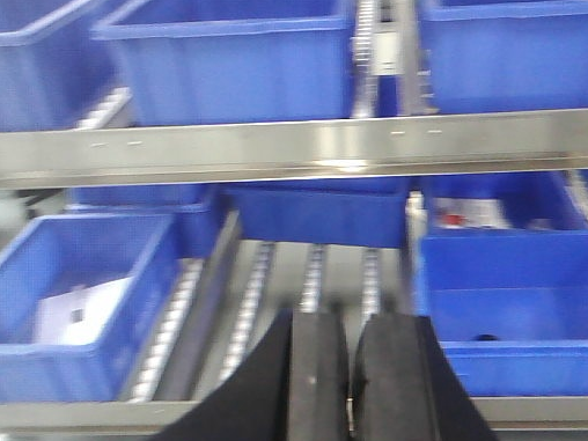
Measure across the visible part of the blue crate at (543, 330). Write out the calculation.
Real size ≈ 36.0 cm
Edges: (542, 232), (545, 394)
Apparent size = √((545 − 542)² + (394 − 232)²) = 162 px
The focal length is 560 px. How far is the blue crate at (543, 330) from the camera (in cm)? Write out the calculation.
Distance = focal length × real size / apparent size = 560 × 36.0 / 162 = 124.4 cm
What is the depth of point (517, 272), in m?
1.368
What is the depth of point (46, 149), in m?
0.881
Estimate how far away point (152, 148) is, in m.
0.877
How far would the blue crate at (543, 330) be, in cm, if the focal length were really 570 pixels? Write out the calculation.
Distance = focal length × real size / apparent size = 570 × 36.0 / 162 = 126.7 cm
